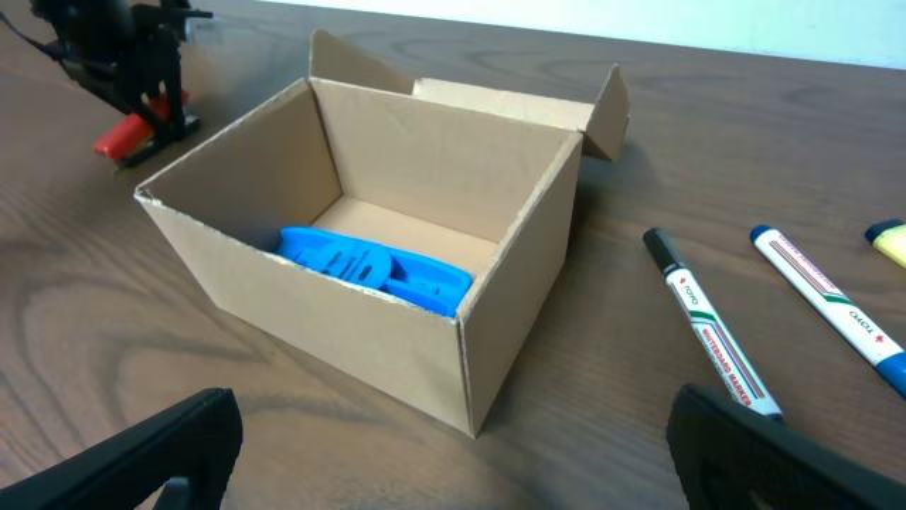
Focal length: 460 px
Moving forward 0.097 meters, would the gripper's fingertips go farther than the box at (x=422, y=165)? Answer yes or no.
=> no
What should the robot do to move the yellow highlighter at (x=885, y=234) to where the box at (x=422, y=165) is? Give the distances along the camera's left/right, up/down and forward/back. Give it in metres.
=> 0.29 meters to the left / 0.05 meters up / 0.02 meters forward
